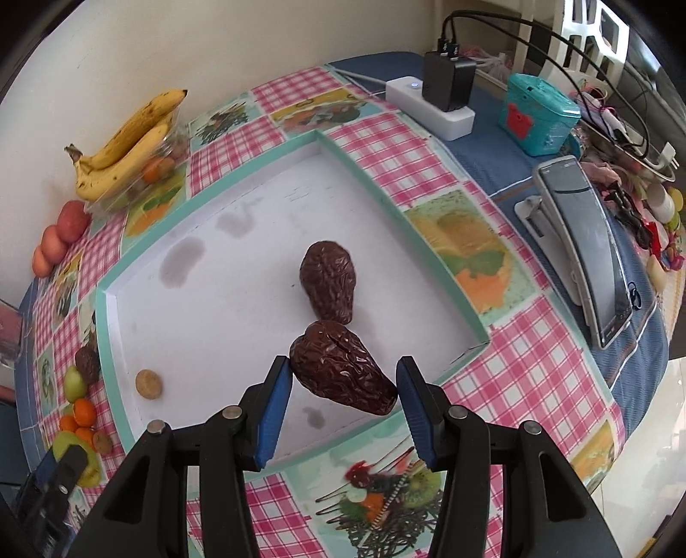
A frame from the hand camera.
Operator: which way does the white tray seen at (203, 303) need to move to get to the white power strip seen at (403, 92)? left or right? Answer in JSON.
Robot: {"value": "right"}
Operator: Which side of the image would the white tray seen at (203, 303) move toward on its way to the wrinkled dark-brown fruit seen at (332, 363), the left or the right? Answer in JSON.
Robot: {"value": "right"}
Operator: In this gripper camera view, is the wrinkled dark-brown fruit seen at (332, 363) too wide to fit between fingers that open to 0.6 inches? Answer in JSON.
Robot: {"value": true}
